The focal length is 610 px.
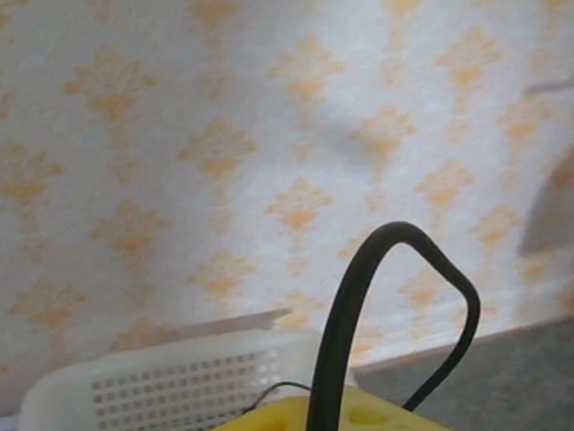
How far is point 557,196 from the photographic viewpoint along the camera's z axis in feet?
2.026

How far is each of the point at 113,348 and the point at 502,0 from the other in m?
0.447

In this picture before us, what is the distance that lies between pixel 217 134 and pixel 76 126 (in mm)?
101

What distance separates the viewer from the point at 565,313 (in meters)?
0.735

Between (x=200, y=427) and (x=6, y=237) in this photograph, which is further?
(x=200, y=427)

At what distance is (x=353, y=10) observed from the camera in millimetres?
439

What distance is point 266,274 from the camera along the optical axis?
56.1cm

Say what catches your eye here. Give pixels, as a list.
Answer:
- black cable [343, 334]

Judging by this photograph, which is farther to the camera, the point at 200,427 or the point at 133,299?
the point at 200,427

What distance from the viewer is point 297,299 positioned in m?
0.589

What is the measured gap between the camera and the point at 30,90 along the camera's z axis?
0.407m

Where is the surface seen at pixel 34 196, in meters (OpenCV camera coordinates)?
(-0.184, -0.014, 0.452)

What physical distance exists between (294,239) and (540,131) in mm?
255

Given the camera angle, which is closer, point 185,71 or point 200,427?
point 185,71

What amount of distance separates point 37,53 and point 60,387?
0.274 metres

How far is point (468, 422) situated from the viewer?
60.9cm

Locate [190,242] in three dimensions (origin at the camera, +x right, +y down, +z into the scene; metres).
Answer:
(-0.081, 0.022, 0.516)

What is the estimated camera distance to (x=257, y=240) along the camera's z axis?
0.536 metres
